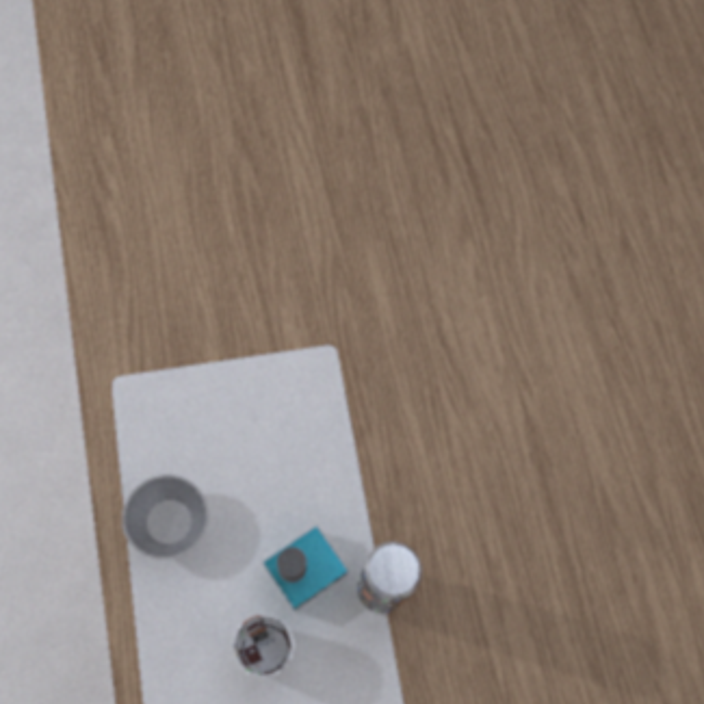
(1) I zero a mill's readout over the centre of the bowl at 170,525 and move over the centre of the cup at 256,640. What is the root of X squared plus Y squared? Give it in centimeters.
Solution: 17.0 cm
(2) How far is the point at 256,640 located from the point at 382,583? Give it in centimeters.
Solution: 18.3 cm
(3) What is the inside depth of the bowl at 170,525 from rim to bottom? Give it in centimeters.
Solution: 2.7 cm
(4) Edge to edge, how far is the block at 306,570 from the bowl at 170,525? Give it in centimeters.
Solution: 6.8 cm
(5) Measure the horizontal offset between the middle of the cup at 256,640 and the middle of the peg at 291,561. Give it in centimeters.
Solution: 8.4 cm
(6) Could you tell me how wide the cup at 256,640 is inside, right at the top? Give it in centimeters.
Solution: 5.7 cm
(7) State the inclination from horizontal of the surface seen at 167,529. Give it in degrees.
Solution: 1°
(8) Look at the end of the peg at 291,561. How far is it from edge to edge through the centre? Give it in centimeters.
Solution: 2.9 cm
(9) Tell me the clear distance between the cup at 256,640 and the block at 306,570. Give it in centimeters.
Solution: 1.9 cm
